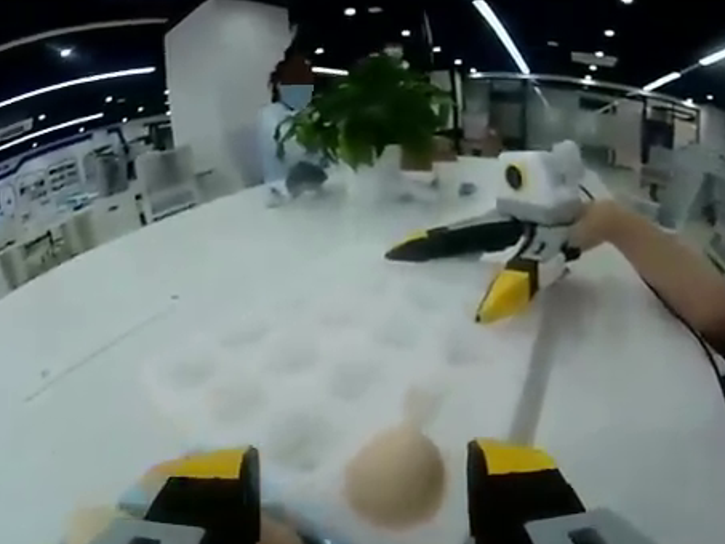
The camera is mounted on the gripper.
- distance camera the egg tray near (x=311, y=364)
No need to be exact.
- 21cm
- How far is pixel (x=160, y=301) from where the picture was taken? No need to be exact.
- 38cm
- Say how far pixel (x=437, y=327) is from the egg tray near (x=311, y=364). No need to be exact.
- 9cm
- i need the depth for pixel (x=640, y=271)
No need to be exact.
- 28cm
- What is the distance between the camera and pixel (x=442, y=346)? No need to be exact.
- 22cm
- I'm trying to tell which is farther from the camera, pixel (x=141, y=276) or pixel (x=437, y=327).
- Pixel (x=141, y=276)
